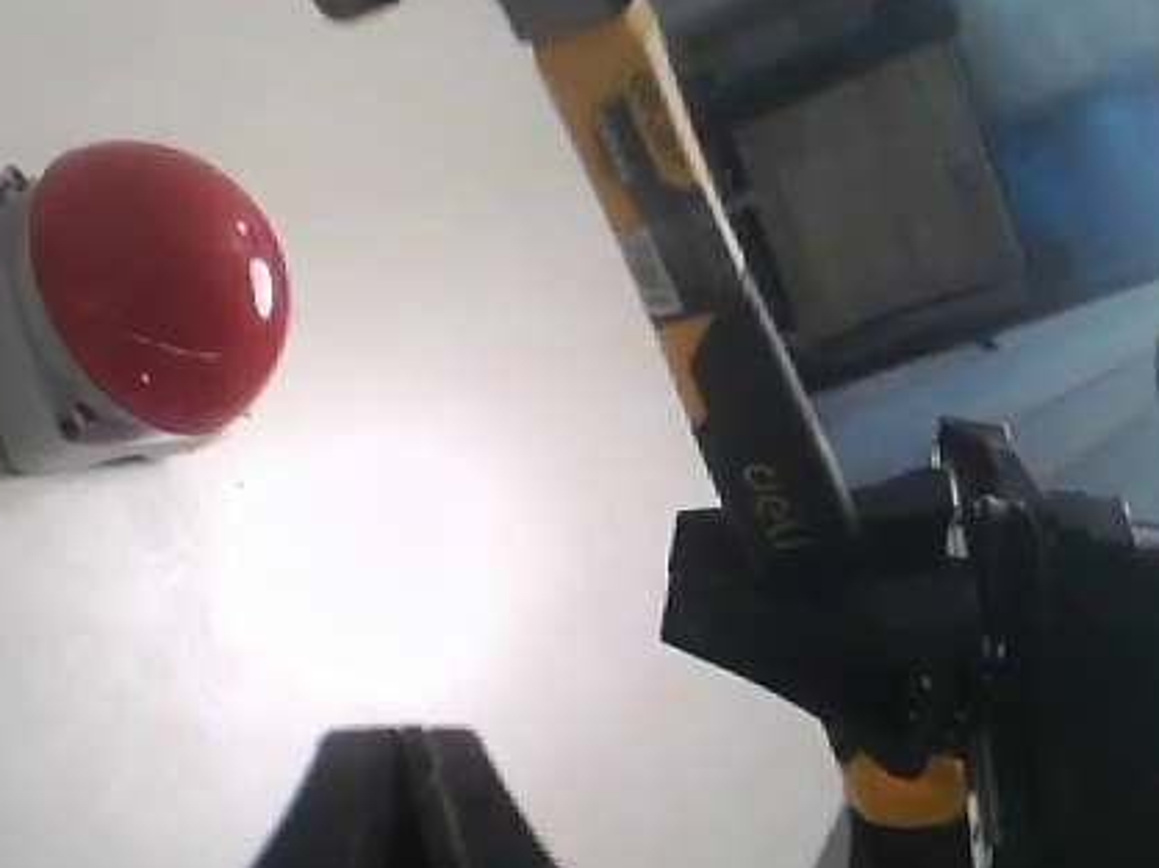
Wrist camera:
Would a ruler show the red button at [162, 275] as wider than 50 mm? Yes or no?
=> yes
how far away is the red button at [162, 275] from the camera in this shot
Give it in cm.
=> The distance between the lens and the red button at [162, 275] is 37.2 cm.
